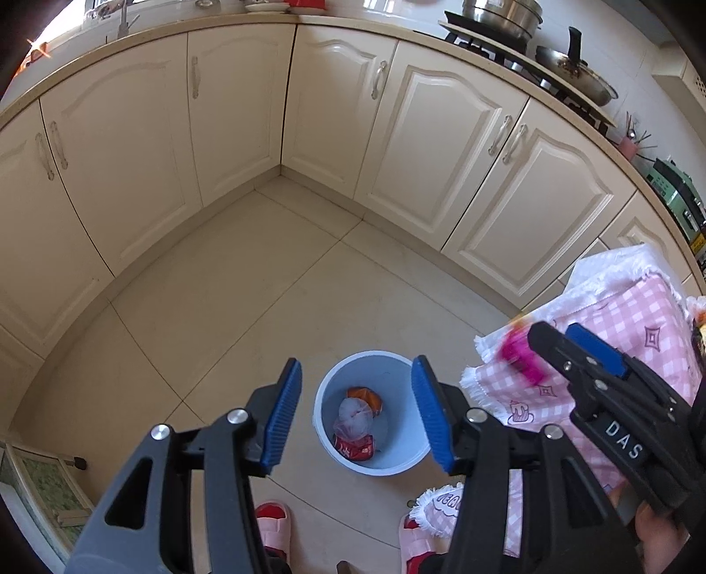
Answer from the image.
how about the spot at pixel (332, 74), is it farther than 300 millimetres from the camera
yes
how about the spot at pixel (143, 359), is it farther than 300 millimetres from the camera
yes
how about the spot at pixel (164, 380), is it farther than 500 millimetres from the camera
yes
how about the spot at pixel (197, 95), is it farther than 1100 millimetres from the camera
no
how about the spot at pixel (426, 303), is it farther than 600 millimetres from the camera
yes
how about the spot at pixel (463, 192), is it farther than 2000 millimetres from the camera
no
